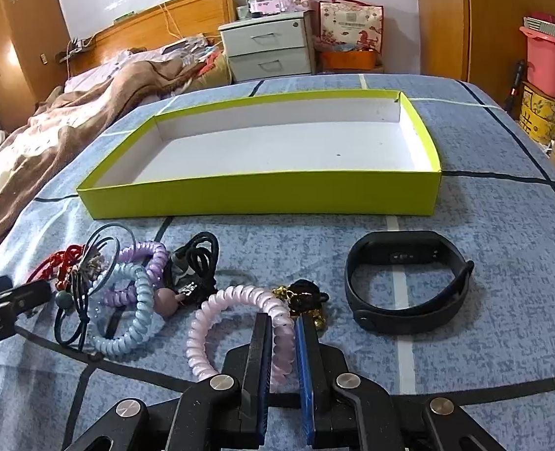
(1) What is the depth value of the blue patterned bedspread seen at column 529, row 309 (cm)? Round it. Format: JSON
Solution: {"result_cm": 11}
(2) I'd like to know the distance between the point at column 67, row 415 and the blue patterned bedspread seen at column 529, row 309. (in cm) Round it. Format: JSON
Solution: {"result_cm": 25}
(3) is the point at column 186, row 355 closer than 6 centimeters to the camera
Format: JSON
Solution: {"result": false}
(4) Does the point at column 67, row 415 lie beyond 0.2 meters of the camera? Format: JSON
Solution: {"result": false}
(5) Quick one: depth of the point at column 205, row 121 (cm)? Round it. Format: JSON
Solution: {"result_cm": 32}
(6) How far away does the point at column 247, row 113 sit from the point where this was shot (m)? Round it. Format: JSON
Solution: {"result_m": 0.30}
